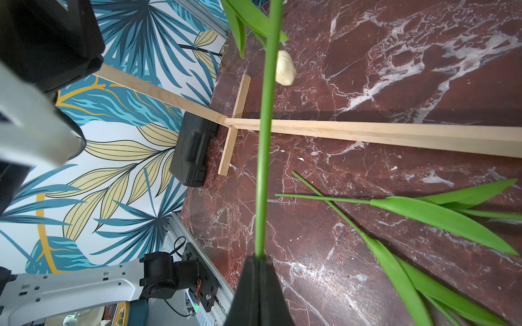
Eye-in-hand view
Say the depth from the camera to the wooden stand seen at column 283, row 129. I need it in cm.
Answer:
36.5
